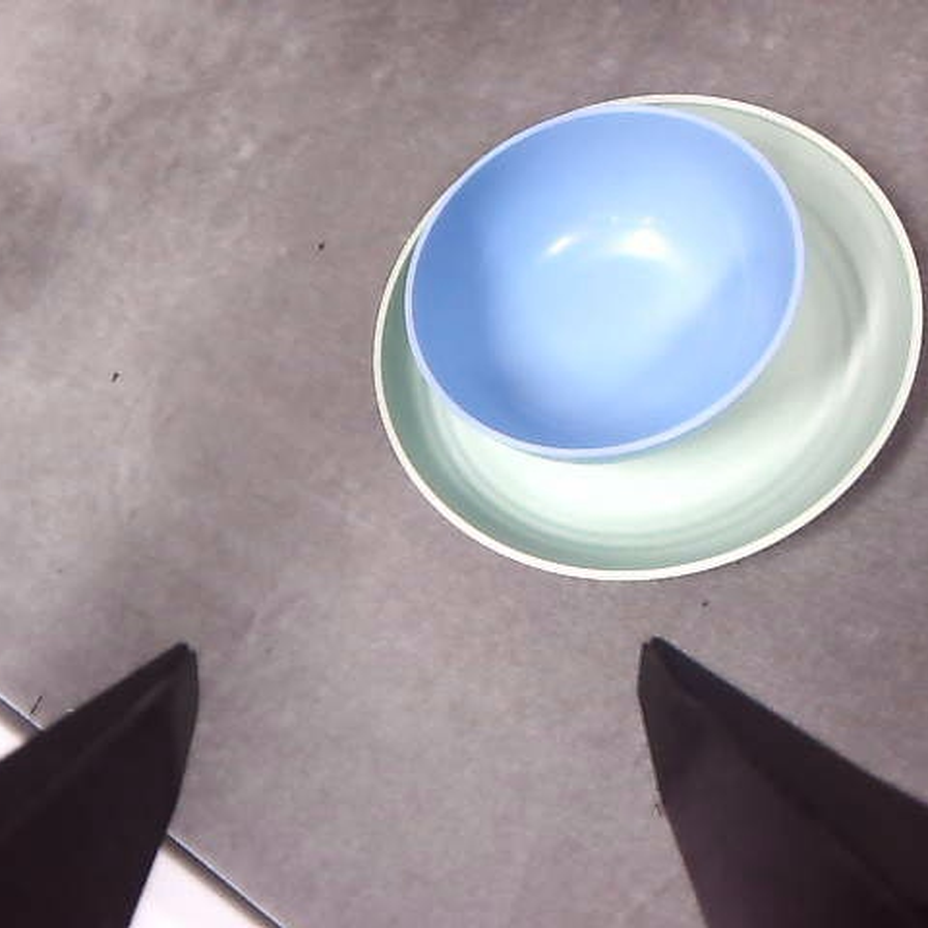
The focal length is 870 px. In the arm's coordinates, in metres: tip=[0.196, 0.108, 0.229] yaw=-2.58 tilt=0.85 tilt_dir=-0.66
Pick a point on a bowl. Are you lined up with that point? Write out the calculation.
Bowl: pixel (608, 271)
Where the gripper would land if it went straight down: (635, 775)
Offset right in the image ≈ 0.009 m, after correcting for the viewing angle (in raw pixels, the point is left of the landing spot)
Offset up in the image ≈ 0.201 m
Image right, in the arm's axes = (cos(yaw), sin(yaw)) = (cos(-2.58), sin(-2.58)) = (-0.846, -0.533)
Image up, in the arm's axes = (-sin(yaw), cos(yaw)) = (0.533, -0.846)
Move = offset right × image right + offset up × image up = 0.009 × (-0.846, -0.533) + 0.201 × (0.533, -0.846) = (0.100, -0.175) m
Goal = tip + move = (0.196, 0.108) + (0.100, -0.175) = (0.296, -0.067) m
Distance to move = √(0.100² + (-0.175)²) = 0.202 m
Lined up (within 0.02 m)? 0.202 ≥ 0.02, so no
